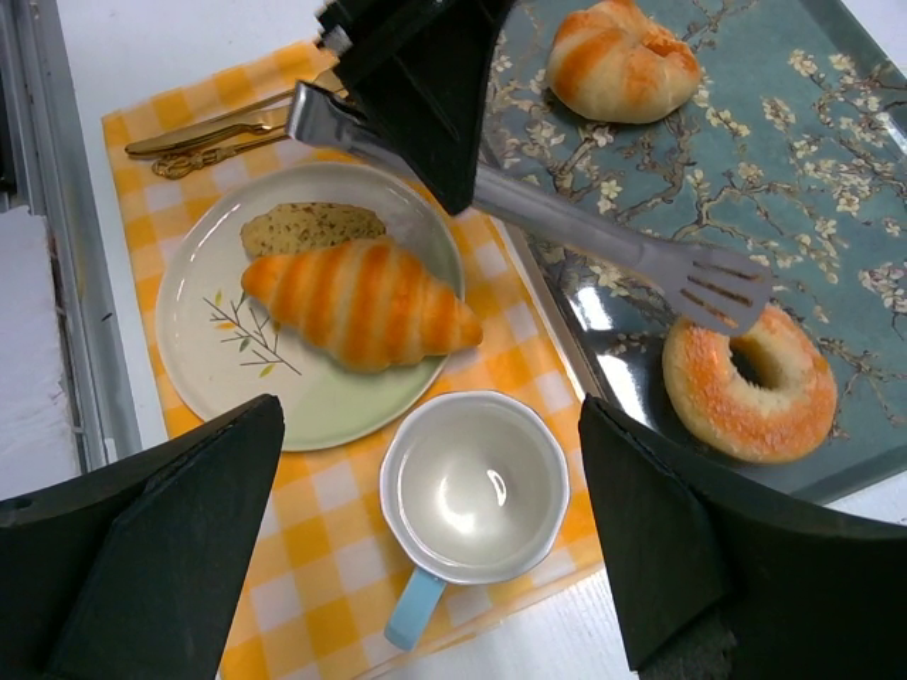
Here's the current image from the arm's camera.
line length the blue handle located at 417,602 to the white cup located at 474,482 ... 61 mm
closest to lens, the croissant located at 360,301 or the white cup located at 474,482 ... the white cup
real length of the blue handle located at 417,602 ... 34 mm
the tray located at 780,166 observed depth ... 401 mm
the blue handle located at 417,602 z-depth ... 239 mm
